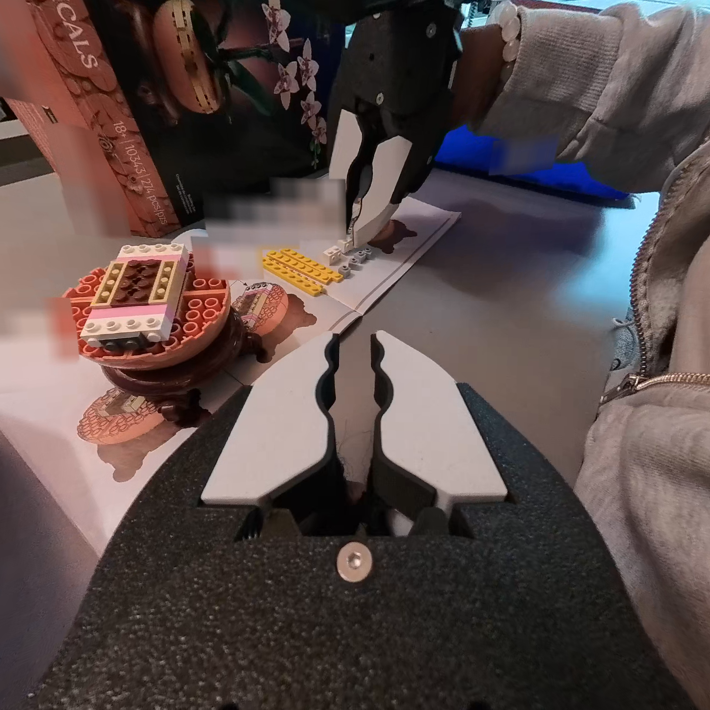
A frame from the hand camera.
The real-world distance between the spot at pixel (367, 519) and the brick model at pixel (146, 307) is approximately 14.7 cm.
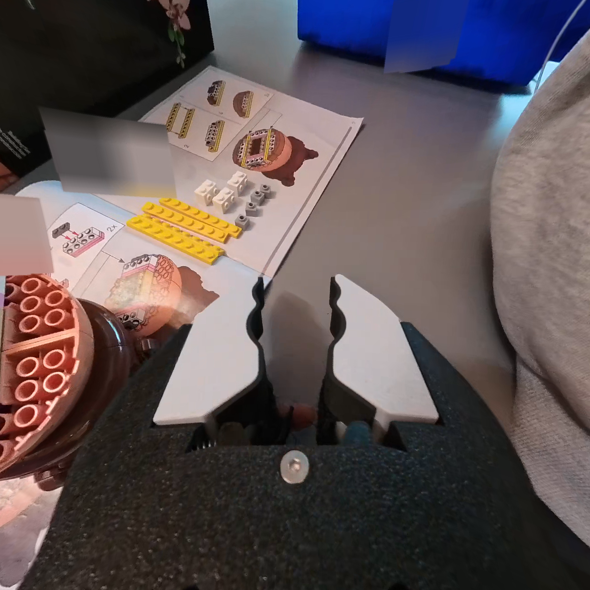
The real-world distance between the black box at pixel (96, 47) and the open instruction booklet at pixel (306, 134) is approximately 17.0 cm.
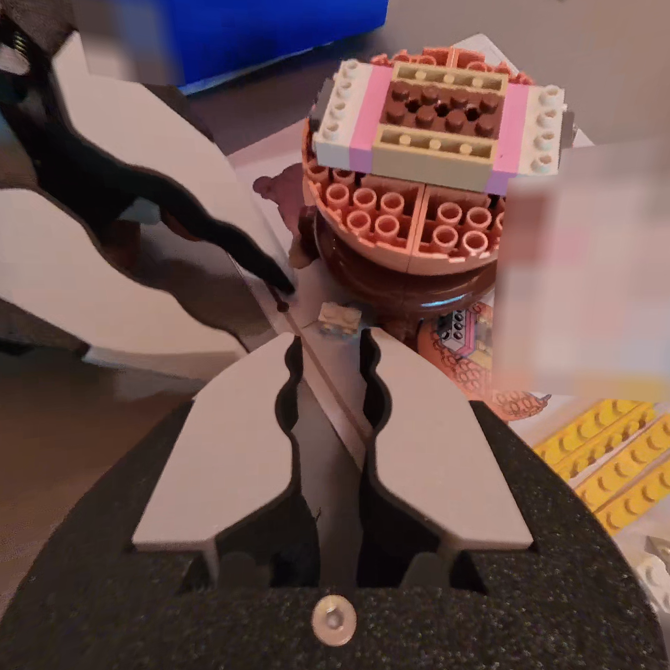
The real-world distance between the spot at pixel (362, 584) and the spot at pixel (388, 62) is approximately 17.1 cm.
